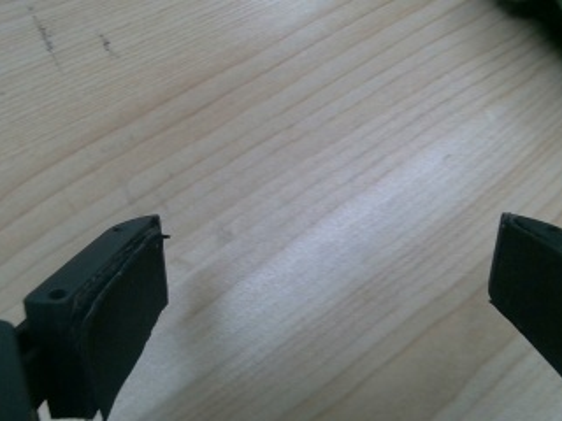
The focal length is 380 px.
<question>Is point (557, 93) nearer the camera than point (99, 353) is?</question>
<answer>No</answer>
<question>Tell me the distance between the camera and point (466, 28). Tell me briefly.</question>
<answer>About 16 cm.</answer>
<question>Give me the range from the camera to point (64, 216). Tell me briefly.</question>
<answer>Somewhere near 13 cm.</answer>
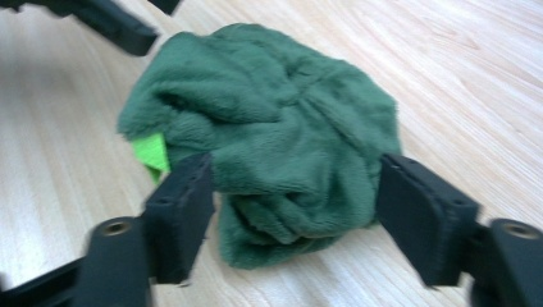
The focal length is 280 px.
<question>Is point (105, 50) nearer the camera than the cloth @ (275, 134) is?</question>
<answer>No</answer>
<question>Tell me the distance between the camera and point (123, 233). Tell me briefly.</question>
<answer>About 6 cm.</answer>
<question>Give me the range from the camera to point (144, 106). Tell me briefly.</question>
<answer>Somewhere near 11 cm.</answer>
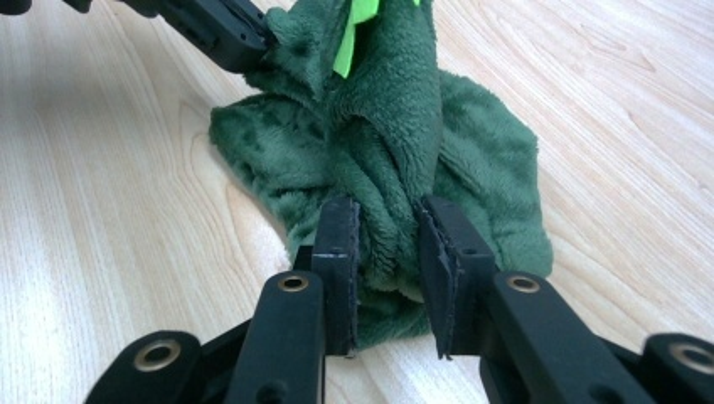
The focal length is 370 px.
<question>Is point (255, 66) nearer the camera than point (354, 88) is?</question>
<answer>No</answer>
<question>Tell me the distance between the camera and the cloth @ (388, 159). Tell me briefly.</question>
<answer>About 11 cm.</answer>
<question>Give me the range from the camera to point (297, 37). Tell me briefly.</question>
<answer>Somewhere near 15 cm.</answer>
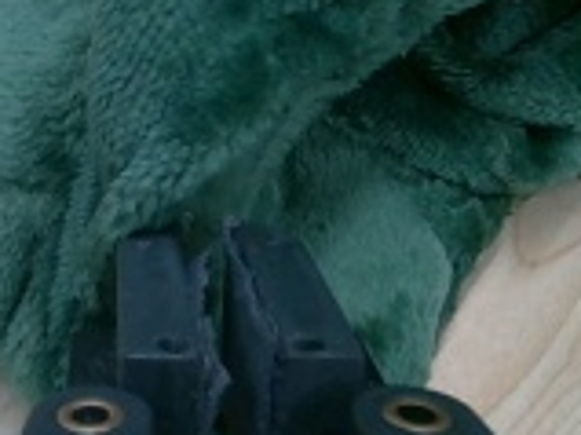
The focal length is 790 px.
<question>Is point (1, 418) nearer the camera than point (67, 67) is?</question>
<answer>No</answer>
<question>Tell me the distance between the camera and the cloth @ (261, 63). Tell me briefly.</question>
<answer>About 10 cm.</answer>
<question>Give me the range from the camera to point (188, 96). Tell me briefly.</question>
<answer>Somewhere near 9 cm.</answer>
